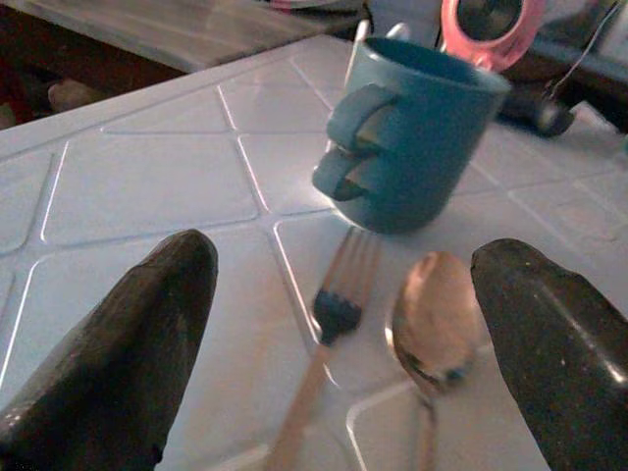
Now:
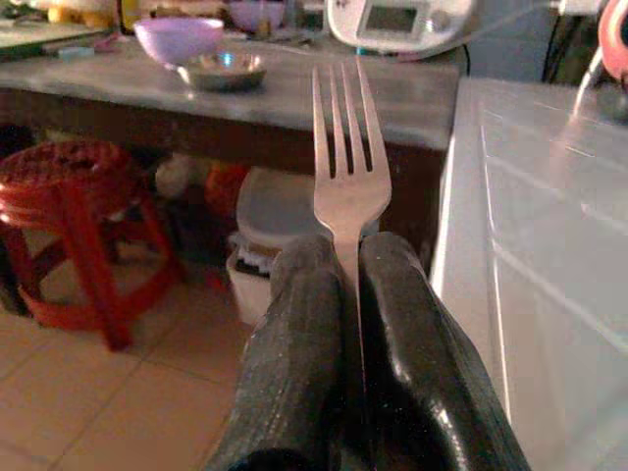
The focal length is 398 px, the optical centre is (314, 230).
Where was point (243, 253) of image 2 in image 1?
hidden
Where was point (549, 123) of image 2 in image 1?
[336, 80]
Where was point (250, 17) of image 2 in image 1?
out of view
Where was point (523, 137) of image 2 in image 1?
[283, 82]
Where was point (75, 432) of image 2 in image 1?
out of view
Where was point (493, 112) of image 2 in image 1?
[294, 61]
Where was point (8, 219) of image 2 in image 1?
out of view
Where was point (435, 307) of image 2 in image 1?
on the gripper
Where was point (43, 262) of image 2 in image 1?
out of view
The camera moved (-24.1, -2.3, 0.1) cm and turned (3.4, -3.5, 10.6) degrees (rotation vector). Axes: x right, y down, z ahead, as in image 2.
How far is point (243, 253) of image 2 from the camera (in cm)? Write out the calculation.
Match in image 1: hidden, so can't triangulate
Depth ≈ 93.1 cm
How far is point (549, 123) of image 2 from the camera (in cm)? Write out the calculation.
Match in image 1: (336, 80)
Lens distortion: small
Corrected for the turn = (336, 80) rotated by (-3.4, 3.5, -10.6) degrees = (334, 102)
Disparity in x = 334 − 549 = -215 px
Pixels from centre = 334 − 314 = 20 px
Depth = (focal length × move right − pixels from centre × move ahead) ÷ disparity = (398 × (-24.1) − 20 × 0.1) ÷ (-215) = (-9591.8 − 2) ÷ (-215) = -9593.8 ÷ (-215) = 44.6 cm
